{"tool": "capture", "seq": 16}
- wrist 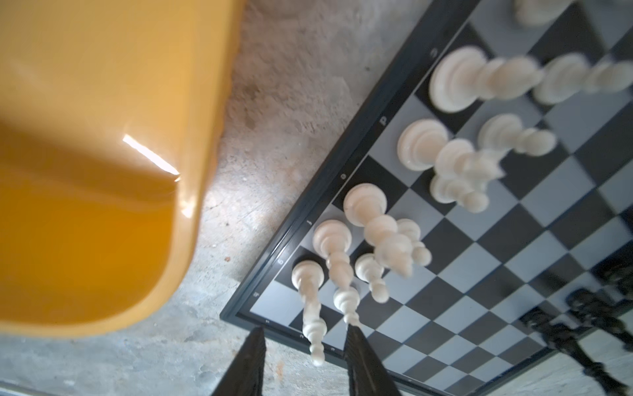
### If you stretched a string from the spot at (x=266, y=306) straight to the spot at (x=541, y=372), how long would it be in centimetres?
31.6

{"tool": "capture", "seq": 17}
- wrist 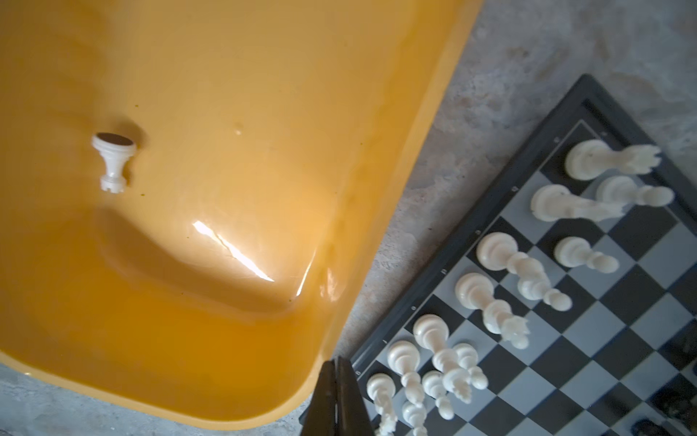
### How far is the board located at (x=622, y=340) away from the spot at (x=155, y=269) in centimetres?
30.2

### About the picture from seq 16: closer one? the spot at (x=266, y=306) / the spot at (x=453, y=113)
spot at (x=453, y=113)

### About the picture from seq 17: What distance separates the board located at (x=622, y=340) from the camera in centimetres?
15.3

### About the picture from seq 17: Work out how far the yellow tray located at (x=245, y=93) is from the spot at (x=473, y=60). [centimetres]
12.6

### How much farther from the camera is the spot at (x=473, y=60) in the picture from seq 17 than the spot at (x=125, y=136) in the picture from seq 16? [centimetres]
2.6

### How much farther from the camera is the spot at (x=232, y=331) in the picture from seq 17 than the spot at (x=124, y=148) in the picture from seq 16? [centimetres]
4.9

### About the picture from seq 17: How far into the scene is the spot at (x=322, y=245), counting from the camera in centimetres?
15.5

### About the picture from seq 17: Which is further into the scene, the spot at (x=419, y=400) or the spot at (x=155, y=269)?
spot at (x=155, y=269)

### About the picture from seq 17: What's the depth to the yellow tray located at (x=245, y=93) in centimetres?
13.4

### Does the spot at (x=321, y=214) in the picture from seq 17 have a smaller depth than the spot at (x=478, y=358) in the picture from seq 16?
yes

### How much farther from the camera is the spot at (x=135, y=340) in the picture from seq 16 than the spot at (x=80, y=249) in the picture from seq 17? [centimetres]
3.2

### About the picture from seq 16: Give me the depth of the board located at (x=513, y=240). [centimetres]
12.7

